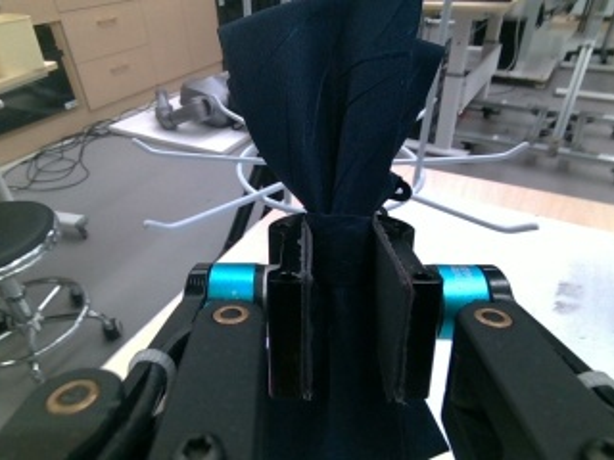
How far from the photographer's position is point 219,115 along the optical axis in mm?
2304

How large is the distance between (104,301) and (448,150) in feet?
5.518

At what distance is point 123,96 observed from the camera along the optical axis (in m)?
2.700

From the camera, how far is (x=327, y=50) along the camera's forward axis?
0.269 feet

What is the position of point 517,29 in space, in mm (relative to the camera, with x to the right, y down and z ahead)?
(1445, -1382, 2874)

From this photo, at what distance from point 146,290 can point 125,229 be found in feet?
1.348

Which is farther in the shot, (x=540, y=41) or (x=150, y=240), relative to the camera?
(x=540, y=41)

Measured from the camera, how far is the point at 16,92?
216.5 centimetres

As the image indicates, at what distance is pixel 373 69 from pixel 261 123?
24mm

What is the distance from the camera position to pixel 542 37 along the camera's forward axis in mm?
3246

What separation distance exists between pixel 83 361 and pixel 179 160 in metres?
1.281

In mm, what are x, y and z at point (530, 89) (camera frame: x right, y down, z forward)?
(1542, -975, 2890)

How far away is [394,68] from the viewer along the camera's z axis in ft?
0.261

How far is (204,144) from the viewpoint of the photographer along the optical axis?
7.337ft

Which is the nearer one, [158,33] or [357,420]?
[357,420]

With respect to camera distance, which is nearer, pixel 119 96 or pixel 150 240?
pixel 150 240

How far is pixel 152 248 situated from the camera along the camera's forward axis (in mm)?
1557
